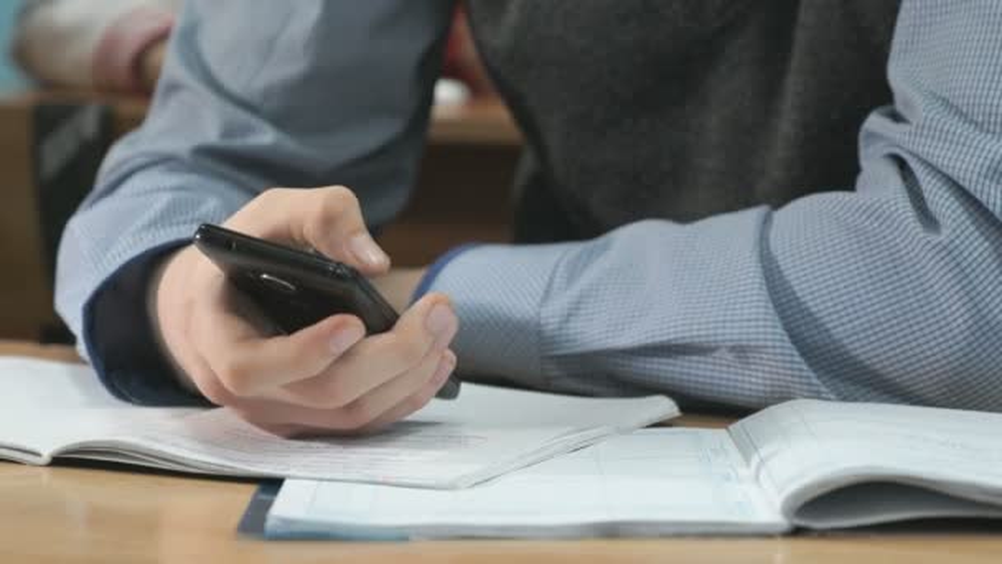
Please compare the surface at x=735, y=154 and the black smartphone seen at x=297, y=286 and say which is nearer to the camera.
the black smartphone seen at x=297, y=286
Checking: how far is the surface at x=313, y=25 from my camera right now? Roughly is fine.
roughly 1.23 m
Find the distance between the surface at x=912, y=243 and the camera. Roughly is fine.
roughly 0.96 m
